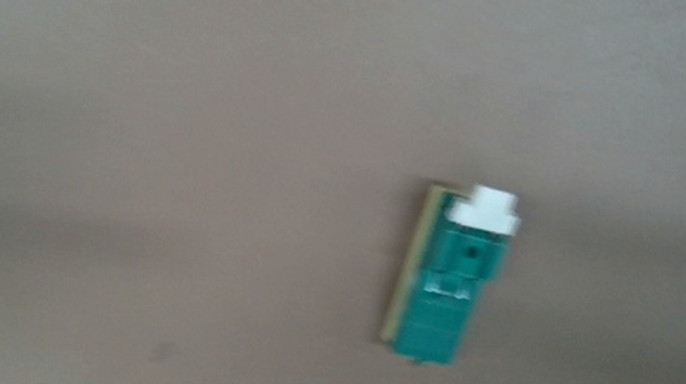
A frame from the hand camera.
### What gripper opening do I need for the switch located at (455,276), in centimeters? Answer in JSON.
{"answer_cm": 6}

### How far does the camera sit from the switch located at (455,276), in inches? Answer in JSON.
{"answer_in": 15}

